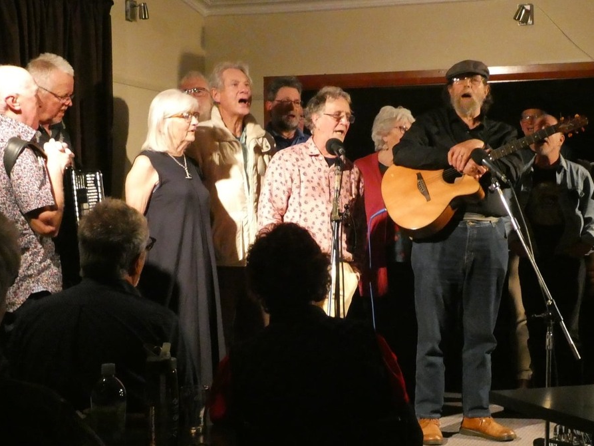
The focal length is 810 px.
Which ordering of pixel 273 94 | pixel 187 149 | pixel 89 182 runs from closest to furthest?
pixel 89 182 → pixel 187 149 → pixel 273 94

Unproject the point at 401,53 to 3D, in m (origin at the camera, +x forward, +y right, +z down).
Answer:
(5.99, 0.78, -1.26)

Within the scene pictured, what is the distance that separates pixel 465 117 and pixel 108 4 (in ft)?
7.39

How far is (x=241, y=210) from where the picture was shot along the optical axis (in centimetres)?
401

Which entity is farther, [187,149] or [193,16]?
[193,16]

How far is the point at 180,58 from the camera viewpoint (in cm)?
590

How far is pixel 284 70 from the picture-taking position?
6209mm

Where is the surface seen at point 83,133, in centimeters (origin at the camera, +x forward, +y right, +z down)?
(453, -118, -50)

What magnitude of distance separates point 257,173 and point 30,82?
132 cm

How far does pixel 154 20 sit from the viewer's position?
5.43 meters

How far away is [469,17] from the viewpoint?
5818mm

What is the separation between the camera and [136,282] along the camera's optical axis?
264 cm

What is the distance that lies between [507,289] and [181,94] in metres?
2.24

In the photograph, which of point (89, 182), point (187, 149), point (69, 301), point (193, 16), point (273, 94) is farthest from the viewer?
point (193, 16)

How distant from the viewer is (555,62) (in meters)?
5.65

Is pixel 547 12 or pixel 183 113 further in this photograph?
pixel 547 12

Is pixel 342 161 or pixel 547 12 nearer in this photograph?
pixel 342 161

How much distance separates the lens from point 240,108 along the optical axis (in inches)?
163

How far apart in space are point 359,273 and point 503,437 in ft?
3.29

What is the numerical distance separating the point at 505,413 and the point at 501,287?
1.11 m

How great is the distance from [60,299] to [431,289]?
1.88 metres

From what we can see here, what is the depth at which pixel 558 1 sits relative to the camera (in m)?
5.66

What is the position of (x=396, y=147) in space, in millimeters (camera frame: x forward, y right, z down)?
(3798, 468, -357)
